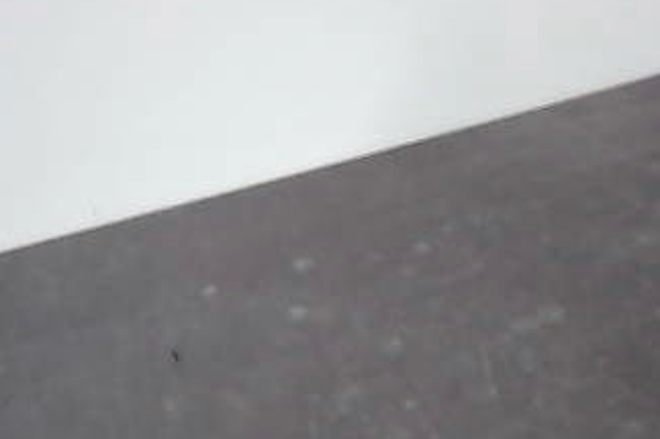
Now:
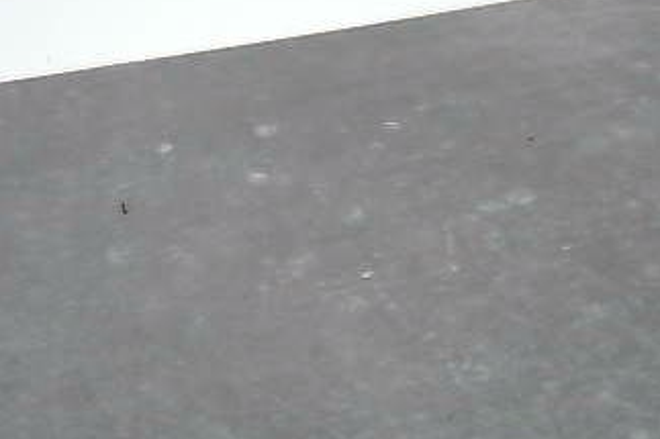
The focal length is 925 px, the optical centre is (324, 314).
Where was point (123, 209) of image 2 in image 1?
[175, 357]
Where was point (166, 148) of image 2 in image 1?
[210, 290]
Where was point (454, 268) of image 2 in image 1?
[493, 392]
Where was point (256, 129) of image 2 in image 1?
[293, 264]
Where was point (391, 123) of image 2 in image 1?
[421, 247]
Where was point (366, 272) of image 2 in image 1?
[409, 403]
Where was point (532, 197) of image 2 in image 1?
[562, 312]
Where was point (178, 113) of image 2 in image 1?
[219, 254]
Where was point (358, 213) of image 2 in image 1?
[396, 342]
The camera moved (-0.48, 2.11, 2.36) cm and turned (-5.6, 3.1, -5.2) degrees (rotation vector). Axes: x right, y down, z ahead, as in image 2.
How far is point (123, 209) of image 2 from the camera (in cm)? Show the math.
In image 1: (175, 357)
Lens distortion: small
Corrected for the turn = (175, 357) rotated by (5.6, -3.1, 5.2) degrees = (124, 250)
Disparity in y = 250 - 209 = 41 px
Pixels from centre = 250 - 314 = -64 px
Depth = (focal length · move down - pixels from centre · move ahead) / disparity = (925 · 2.11 - (-64) · 2.36) / 41 = (1951.75 - (-151.04)) / 41 = 2102.79 / 41 = 51.3 cm
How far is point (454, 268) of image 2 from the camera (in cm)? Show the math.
In image 1: (493, 392)
Lens distortion: small
Corrected for the turn = (493, 392) rotated by (5.6, -3.1, 5.2) degrees = (438, 314)
Disparity in y = 314 - 268 = 46 px
Pixels from centre = 314 - 314 = 0 px
Depth = (focal length · move down - pixels from centre · move ahead) / disparity = (925 · 2.11 - 0 · 2.36) / 46 = (1951.75 - 0) / 46 = 1951.75 / 46 = 42.4 cm
